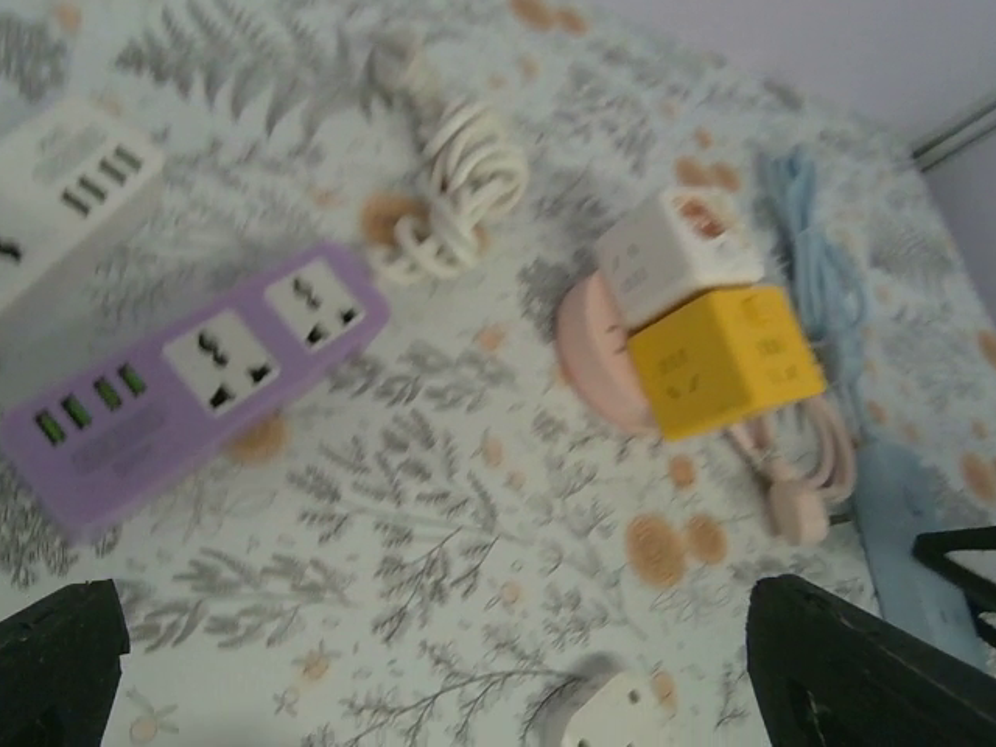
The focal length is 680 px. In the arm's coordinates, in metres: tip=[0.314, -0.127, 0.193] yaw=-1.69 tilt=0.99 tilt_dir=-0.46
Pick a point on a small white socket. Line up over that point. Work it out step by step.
Small white socket: at (604, 716)
Going straight down, the gripper lands at: (201, 676)
Gap right in the picture ≈ 0.168 m
Gap up in the picture ≈ -0.013 m
Picture right, in the arm's axes = (cos(yaw), sin(yaw)) = (cos(-1.69), sin(-1.69)) = (-0.119, -0.993)
Picture up, in the arm's axes = (-sin(yaw), cos(yaw)) = (0.993, -0.119)
Move = gap right × picture right + gap up × picture up = 0.168 × (-0.119, -0.993) + (-0.013) × (0.993, -0.119) = (-0.033, -0.165) m
New position = tip + move = (0.314, -0.127) + (-0.033, -0.165) = (0.281, -0.292) m
Distance to move = √((-0.033)² + (-0.165)²) = 0.168 m
Already lined up (within 0.02 m)? 0.168 ≥ 0.02, so no
